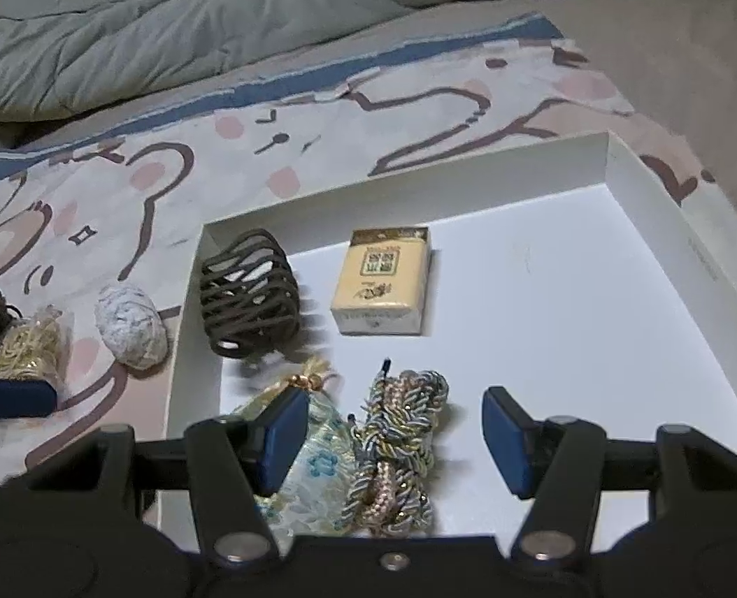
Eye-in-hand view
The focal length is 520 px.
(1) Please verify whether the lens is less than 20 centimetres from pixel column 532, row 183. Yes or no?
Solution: No.
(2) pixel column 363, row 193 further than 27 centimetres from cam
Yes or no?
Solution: Yes.
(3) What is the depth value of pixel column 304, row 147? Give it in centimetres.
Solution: 48.2 centimetres.
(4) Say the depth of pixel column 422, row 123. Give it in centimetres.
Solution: 46.6 centimetres.
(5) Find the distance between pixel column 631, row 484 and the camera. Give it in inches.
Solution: 3.3 inches.
